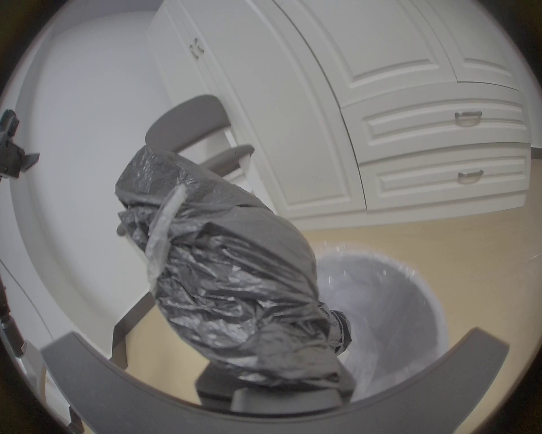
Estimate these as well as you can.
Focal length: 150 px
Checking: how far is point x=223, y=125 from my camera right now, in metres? 0.543m
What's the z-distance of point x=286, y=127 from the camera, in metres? 0.483m
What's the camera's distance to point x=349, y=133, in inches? 15.1in
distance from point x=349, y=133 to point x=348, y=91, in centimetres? 12.9cm
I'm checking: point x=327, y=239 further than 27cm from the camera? yes
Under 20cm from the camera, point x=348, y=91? no
